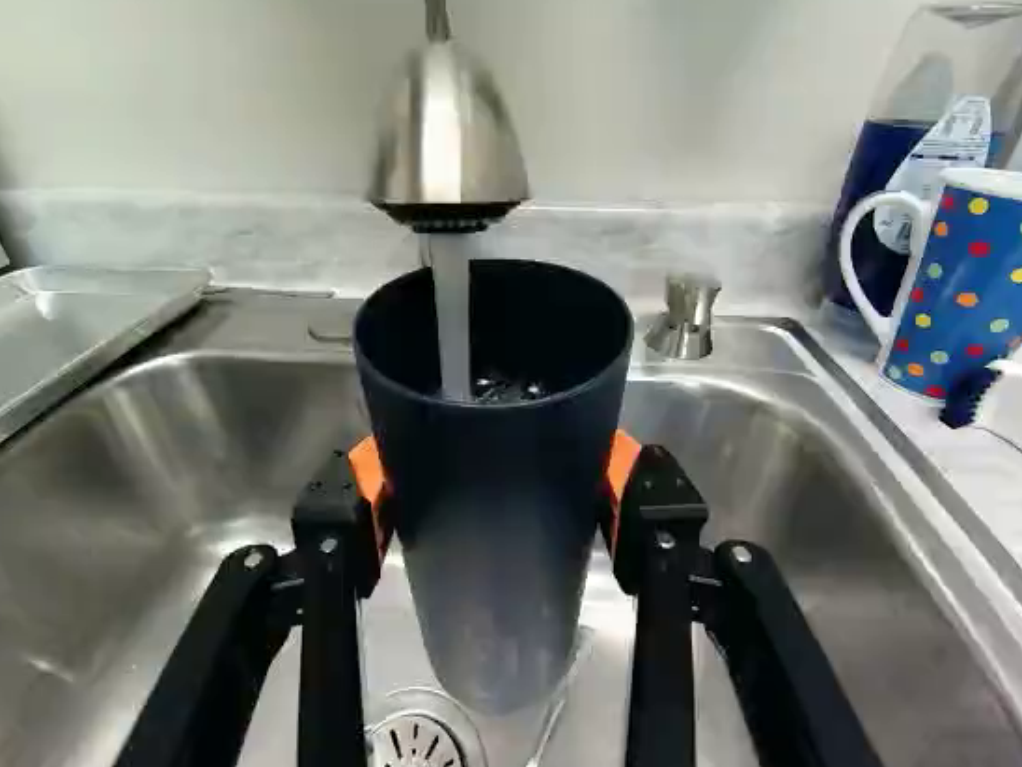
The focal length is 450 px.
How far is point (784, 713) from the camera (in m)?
0.087
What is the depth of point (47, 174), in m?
0.457
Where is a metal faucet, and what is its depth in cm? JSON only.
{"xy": [448, 137], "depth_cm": 12.5}
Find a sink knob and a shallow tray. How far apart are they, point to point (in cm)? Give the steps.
Sink knob: pixel (685, 316), depth ≈ 34.6 cm
Shallow tray: pixel (17, 370), depth ≈ 36.2 cm
Gap across the image ≈ 54.5 cm
Depth gap = 36.2 - 34.6 = 1.6 cm
Total distance = √(gap across the image² + depth gap²) = √(54.5² + 1.6²) = 54.5 cm
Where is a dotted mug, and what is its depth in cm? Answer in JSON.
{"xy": [978, 286], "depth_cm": 26.9}
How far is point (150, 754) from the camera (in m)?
0.077
